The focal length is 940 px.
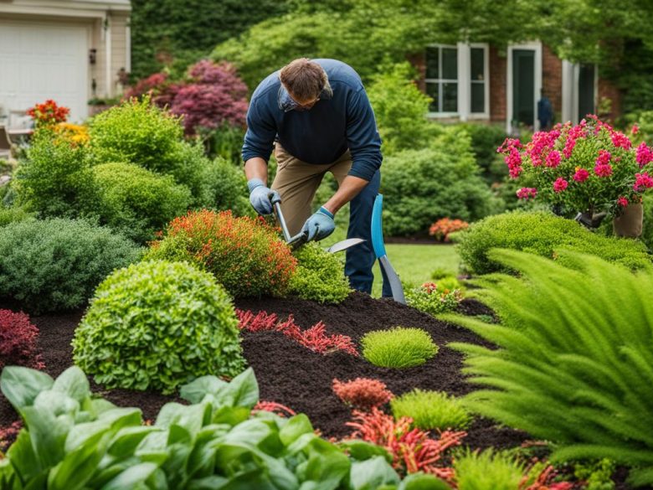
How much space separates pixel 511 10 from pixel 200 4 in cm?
751

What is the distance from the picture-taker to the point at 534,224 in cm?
722

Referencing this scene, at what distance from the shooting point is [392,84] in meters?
16.8

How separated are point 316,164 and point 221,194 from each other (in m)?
1.88

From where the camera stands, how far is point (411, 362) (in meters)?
4.79

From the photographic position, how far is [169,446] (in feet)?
9.55

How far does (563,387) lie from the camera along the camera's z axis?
334cm

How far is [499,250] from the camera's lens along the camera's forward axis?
3918 millimetres

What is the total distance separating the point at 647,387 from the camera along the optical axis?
3.23 metres

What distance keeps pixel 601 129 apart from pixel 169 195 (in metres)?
3.48

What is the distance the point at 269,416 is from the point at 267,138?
3.97m

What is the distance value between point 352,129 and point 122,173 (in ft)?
6.39

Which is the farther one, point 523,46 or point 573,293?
point 523,46

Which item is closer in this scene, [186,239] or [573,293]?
[573,293]

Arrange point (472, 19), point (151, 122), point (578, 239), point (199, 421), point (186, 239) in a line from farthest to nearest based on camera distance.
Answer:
point (472, 19), point (151, 122), point (578, 239), point (186, 239), point (199, 421)

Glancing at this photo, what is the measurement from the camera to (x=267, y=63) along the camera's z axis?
2086 cm

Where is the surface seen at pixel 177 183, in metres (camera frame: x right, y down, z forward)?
(-1.32, -0.55, 8.38)

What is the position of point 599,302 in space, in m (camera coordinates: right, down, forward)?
(1.04, 0.22, 3.55)

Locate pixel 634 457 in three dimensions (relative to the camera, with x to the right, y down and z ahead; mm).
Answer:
(1030, 712, 3132)

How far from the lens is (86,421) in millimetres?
3175

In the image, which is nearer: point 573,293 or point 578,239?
point 573,293

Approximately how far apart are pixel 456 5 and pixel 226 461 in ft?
67.5

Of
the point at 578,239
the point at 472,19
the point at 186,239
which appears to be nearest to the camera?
the point at 186,239
